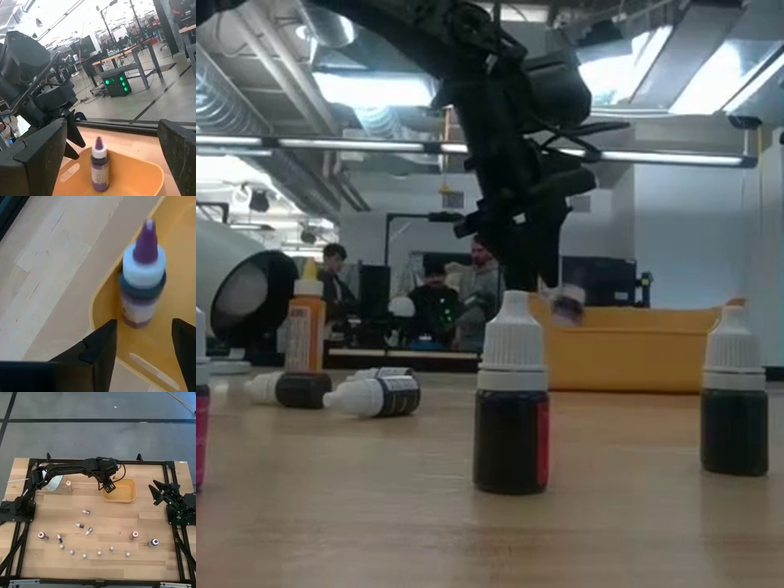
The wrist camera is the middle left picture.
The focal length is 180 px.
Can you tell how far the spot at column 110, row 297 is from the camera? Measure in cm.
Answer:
14.3 cm
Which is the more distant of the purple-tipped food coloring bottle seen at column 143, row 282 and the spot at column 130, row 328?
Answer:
the spot at column 130, row 328
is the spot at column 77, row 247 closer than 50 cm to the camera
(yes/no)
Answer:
yes
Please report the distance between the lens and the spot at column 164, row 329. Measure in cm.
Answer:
19.0 cm
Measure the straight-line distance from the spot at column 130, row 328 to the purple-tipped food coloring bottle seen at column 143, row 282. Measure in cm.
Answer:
9.2 cm
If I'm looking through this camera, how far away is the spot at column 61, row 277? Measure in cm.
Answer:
21.4 cm
